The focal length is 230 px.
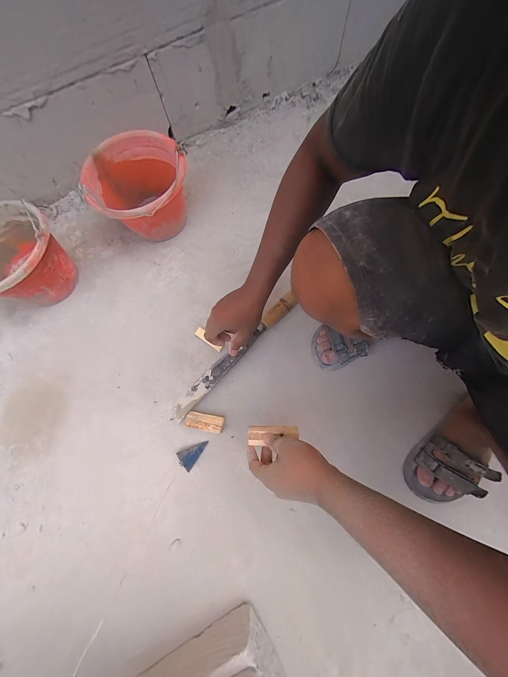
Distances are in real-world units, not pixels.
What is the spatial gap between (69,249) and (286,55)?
2.686ft

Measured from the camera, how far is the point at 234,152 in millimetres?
727

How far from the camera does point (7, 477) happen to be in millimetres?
518

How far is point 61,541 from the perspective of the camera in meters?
0.480

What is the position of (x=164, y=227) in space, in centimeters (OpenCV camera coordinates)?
(-24.2, -30.2, 63.4)

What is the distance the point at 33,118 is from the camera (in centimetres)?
56.4

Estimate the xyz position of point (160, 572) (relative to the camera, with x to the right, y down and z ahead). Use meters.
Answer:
(-0.185, 0.463, 0.461)

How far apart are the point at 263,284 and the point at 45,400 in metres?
0.600

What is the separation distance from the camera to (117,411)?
547 mm

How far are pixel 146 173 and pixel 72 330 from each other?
1.547 feet

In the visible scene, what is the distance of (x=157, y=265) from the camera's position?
0.660m

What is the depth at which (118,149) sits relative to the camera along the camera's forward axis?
0.575 metres

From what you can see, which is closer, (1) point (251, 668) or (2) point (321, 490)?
(2) point (321, 490)

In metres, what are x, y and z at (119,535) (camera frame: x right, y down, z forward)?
(-0.278, 0.409, 0.483)

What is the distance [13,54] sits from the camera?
0.460 metres

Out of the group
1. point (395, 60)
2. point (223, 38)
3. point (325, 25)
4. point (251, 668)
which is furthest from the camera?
point (325, 25)

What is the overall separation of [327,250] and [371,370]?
0.433 metres

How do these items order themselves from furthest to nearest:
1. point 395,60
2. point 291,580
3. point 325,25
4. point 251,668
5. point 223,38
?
point 325,25 > point 223,38 > point 291,580 > point 251,668 > point 395,60

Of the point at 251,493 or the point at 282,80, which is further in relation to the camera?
the point at 282,80

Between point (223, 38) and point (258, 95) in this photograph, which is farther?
point (258, 95)

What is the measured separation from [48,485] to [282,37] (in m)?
1.212

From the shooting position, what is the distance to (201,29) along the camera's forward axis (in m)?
0.526

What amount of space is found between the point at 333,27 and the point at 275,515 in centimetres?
127.4
